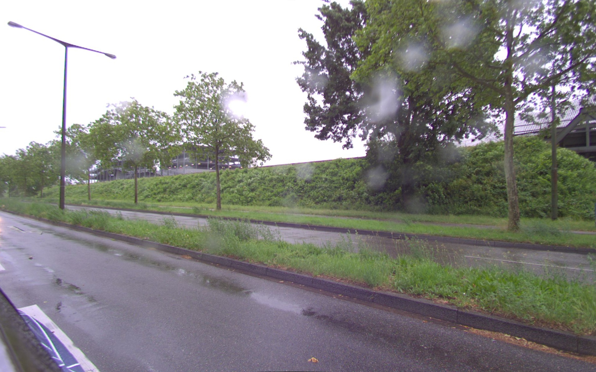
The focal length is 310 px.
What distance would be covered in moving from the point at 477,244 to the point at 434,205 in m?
14.3

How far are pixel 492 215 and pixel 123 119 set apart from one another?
3431 centimetres

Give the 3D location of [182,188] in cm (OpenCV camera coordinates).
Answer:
(-1966, 59, 5479)

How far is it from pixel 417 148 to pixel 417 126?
4.72 feet

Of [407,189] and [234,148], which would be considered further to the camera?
[407,189]

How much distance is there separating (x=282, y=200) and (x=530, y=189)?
21.9m

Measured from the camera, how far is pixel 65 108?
17.9m

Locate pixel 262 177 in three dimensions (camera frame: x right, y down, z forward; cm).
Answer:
(-425, -96, 4247)

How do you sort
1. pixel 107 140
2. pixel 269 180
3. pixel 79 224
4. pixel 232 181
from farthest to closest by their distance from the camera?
pixel 232 181, pixel 269 180, pixel 107 140, pixel 79 224

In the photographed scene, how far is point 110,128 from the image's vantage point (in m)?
31.6

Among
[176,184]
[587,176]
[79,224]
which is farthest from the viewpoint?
[176,184]

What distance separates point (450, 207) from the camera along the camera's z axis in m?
22.8

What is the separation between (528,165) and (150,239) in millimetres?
25027

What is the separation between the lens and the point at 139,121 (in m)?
31.2

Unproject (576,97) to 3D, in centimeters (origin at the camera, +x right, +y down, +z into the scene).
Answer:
(1207, -364, 1322)

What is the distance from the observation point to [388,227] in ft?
47.9

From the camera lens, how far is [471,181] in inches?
958

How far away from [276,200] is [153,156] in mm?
13215

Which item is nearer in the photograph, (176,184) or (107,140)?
(107,140)

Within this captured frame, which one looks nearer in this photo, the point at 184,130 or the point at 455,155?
the point at 455,155

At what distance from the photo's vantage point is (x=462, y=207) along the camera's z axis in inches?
872

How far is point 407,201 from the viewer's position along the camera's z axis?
964 inches

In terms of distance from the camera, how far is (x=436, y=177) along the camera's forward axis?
919 inches
